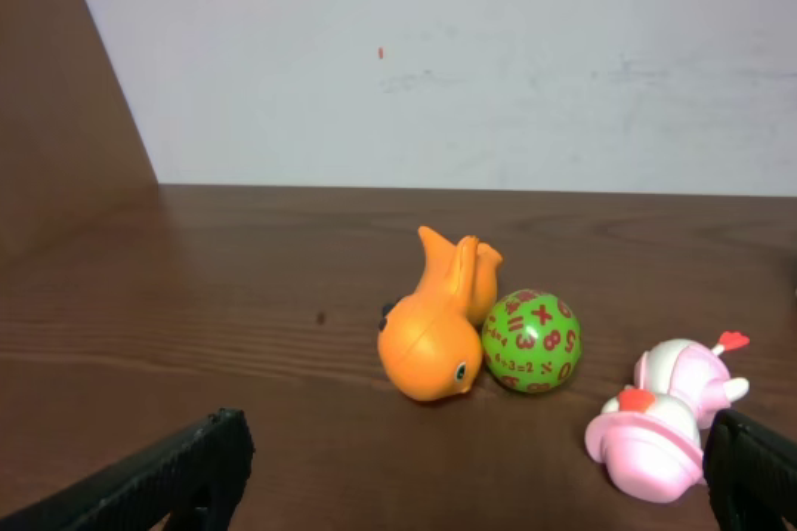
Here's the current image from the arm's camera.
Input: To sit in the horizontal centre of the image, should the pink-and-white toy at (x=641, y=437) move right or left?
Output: Left
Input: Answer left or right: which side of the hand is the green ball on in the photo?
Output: Right
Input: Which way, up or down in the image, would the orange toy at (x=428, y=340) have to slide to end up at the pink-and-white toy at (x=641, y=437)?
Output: Down
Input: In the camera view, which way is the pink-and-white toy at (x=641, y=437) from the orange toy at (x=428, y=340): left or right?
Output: Right
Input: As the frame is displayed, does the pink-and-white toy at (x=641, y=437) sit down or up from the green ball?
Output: Down
